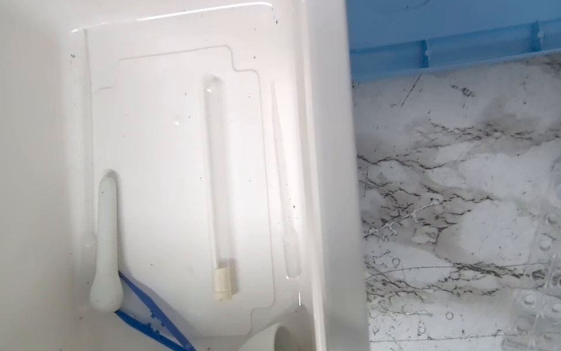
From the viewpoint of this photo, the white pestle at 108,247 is 12.0 inches away.
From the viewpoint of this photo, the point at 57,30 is 12.4 inches away.
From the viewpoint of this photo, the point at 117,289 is 11.9 inches away.
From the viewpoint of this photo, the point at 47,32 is 12.1 inches away.
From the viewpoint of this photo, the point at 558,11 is 11.2 inches away.
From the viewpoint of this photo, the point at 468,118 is 11.4 inches away.
